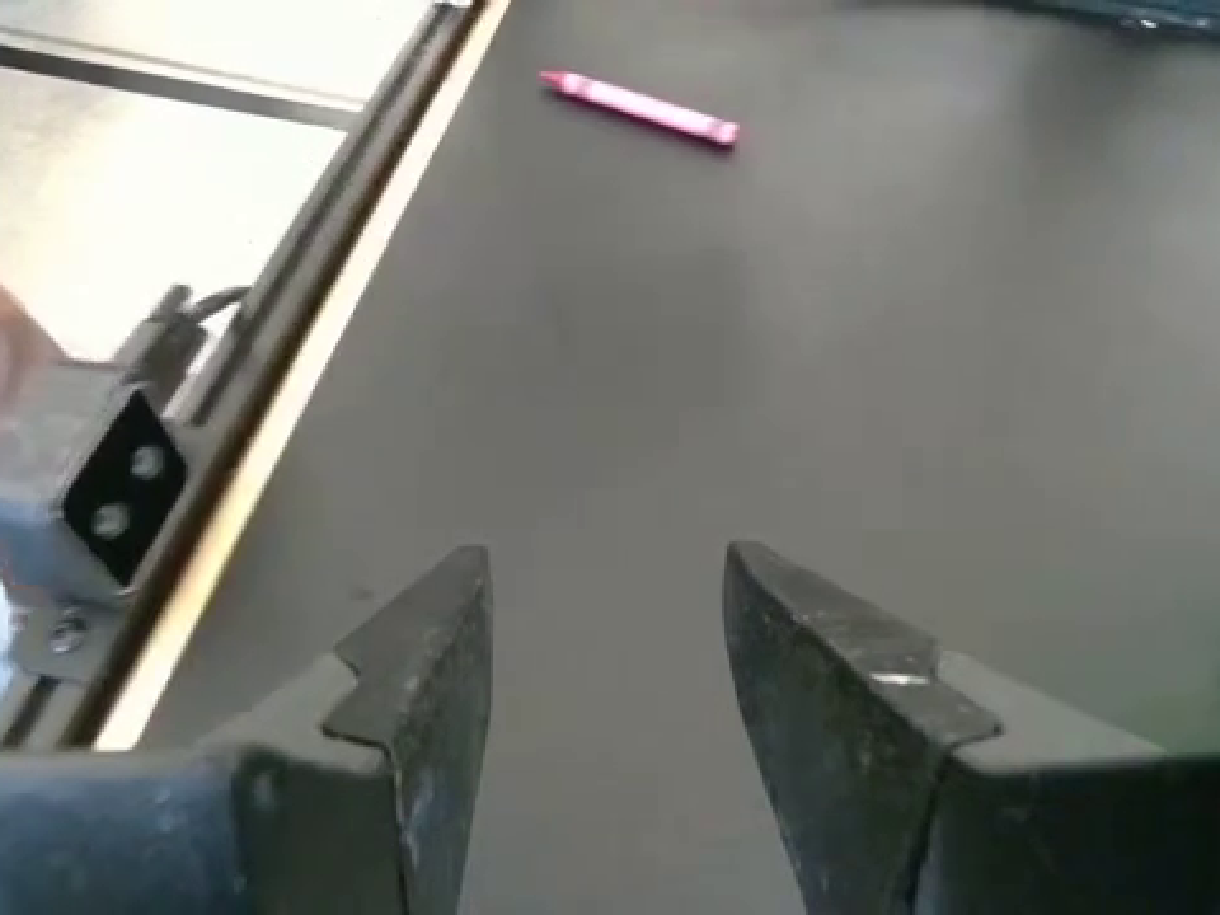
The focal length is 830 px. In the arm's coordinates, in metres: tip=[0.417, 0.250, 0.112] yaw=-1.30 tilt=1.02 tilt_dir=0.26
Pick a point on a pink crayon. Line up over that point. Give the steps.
Pink crayon: pixel (641, 105)
Going straight down, the gripper lands at: (572, 819)
Offset right in the image: about 0.037 m
Offset up in the image: about 0.288 m
Image right, in the arm's axes = (cos(yaw), sin(yaw)) = (cos(-1.30), sin(-1.30)) = (0.267, -0.964)
Image up, in the arm's axes = (-sin(yaw), cos(yaw)) = (0.964, 0.267)
Move = offset right * image right + offset up * image up = 0.037 * (0.267, -0.964) + 0.288 * (0.964, 0.267) = (0.288, 0.041) m
Target = tip + move = (0.417, 0.250) + (0.288, 0.041) = (0.705, 0.291) m
Length of the move = sqrt(0.288^2 + 0.041^2) = 0.291 m
Already lined up (within 0.02 m)? 0.291 >= 0.02, so no
